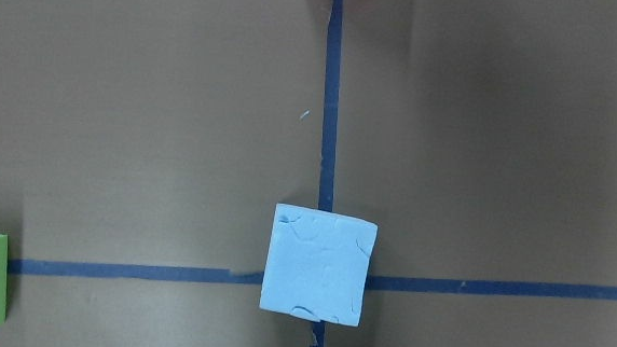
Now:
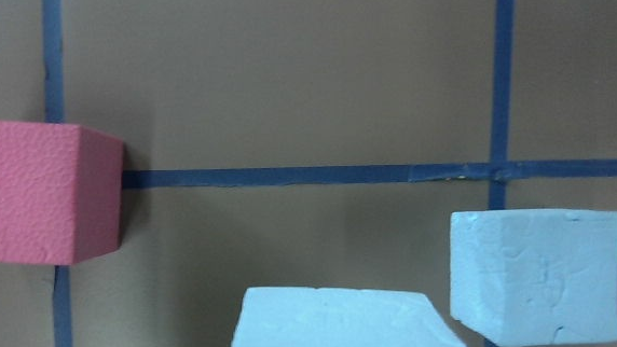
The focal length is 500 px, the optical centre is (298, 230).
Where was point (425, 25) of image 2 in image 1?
out of view
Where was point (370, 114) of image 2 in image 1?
out of view
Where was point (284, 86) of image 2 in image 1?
out of view
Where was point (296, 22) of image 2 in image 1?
out of view
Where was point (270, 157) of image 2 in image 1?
out of view
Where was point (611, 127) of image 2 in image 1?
out of view
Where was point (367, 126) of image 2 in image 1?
out of view
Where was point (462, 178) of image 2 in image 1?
out of view
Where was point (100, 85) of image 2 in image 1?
out of view
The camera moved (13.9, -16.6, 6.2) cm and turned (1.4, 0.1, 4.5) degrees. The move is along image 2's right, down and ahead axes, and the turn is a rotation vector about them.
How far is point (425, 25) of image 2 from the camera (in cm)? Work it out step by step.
Match in image 1: out of view, so can't triangulate
Estimated depth ≈ 27.1 cm
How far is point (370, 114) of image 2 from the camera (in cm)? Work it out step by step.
Match in image 1: out of view, so can't triangulate
Estimated depth ≈ 27.3 cm
